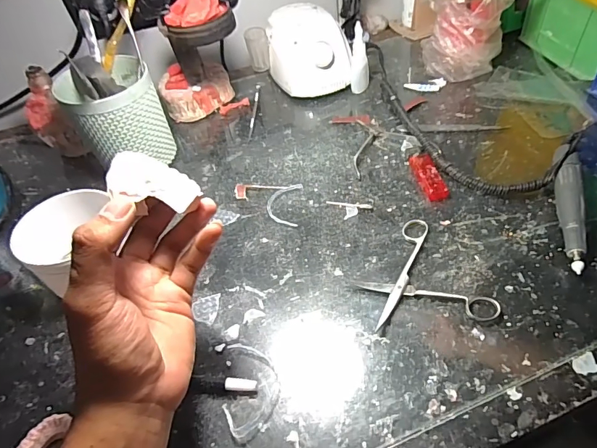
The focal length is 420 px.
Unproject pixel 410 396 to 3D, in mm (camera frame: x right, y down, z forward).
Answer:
(87, 134, 311)

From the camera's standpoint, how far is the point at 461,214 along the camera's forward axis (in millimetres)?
435

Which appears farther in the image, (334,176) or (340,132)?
(340,132)

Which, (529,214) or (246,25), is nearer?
(529,214)

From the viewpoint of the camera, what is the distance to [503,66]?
2.051 ft

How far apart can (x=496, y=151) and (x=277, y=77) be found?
327 mm

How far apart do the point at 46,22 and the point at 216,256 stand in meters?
0.61

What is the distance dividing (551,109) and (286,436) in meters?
0.51

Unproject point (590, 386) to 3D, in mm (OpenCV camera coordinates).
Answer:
(225, 125, 297)

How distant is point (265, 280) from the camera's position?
1.337ft

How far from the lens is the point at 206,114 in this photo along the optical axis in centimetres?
61.5

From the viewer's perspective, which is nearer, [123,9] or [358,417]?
[358,417]

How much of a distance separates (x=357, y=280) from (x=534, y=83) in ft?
1.38

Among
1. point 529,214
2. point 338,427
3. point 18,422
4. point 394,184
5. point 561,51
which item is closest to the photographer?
point 338,427

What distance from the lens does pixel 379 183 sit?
18.98 inches

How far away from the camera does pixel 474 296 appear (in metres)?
0.36

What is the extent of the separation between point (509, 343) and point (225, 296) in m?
0.26

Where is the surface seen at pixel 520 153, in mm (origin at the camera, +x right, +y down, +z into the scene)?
(266, -84, 489)

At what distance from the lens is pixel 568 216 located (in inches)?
15.42

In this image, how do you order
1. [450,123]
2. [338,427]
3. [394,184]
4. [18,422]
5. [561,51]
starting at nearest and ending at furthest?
[338,427] < [18,422] < [394,184] < [450,123] < [561,51]

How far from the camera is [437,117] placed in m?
0.56

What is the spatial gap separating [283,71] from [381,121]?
161 mm

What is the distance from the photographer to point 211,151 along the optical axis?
0.56 meters
